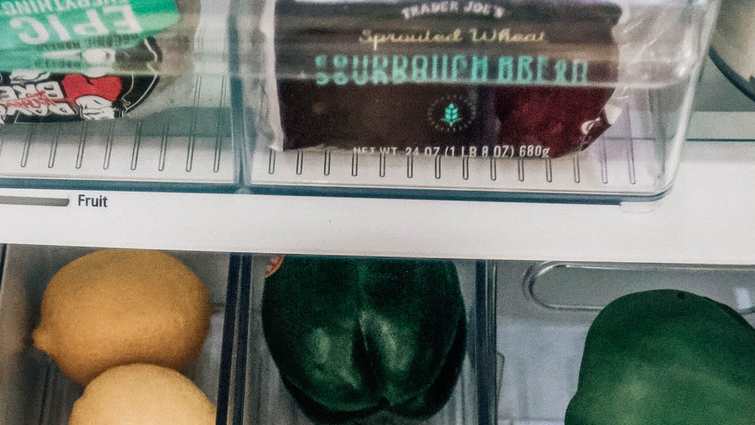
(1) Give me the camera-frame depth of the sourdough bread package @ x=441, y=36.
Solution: 598 millimetres
